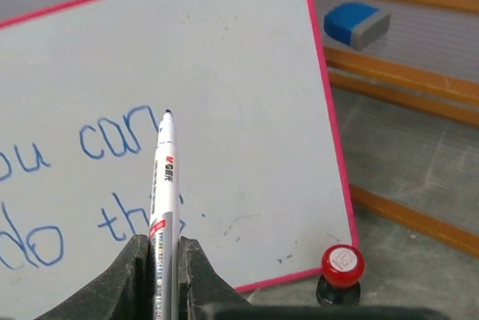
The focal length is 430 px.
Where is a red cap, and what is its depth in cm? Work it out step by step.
Location: (342, 260)
Opposite edges: (322, 266), (364, 266)
Apparent span = 364 − 322 = 42 px
True span ≈ 3.4 cm
Distance = focal length × true span ÷ apparent span = 430 × 3.4 ÷ 42 = 34.8 cm
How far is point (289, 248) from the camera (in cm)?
40.9
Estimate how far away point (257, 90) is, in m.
0.38
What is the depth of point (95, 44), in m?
0.37
